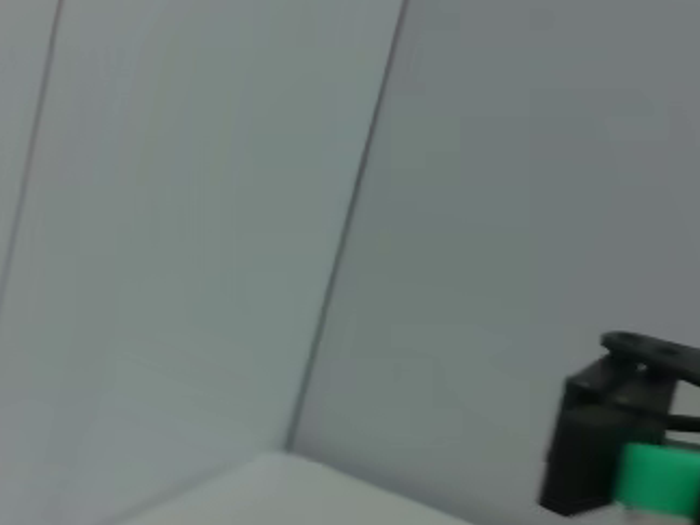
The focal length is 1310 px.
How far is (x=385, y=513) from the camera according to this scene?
0.86 meters

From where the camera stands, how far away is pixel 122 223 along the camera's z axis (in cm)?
62.8

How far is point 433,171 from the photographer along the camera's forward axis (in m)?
0.89

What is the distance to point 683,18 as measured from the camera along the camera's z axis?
0.83m

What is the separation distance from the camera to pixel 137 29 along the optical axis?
588mm

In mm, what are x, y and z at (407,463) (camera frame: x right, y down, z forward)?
(39, 139, 910)

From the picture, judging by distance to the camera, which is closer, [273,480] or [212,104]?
[212,104]

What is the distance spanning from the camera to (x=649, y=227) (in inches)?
33.16

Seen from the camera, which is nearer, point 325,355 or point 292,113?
point 292,113

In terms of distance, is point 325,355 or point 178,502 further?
point 325,355

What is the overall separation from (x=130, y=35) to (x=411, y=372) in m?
0.39

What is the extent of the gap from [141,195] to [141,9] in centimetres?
9.5

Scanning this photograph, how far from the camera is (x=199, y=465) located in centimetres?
80.7

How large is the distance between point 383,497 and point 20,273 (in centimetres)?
39.2

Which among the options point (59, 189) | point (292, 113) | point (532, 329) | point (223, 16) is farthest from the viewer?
point (532, 329)

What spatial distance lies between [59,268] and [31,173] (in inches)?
2.36

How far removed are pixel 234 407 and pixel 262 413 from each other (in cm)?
5.0

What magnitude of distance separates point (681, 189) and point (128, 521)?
1.287 ft

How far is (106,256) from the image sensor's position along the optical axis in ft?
2.05

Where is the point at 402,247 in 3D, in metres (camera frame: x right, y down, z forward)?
(0.036, -0.010, 0.898)

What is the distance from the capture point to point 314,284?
2.917ft

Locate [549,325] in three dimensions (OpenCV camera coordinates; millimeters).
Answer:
(129, 41, 869)

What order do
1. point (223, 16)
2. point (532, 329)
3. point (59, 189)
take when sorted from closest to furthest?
point (59, 189) < point (223, 16) < point (532, 329)
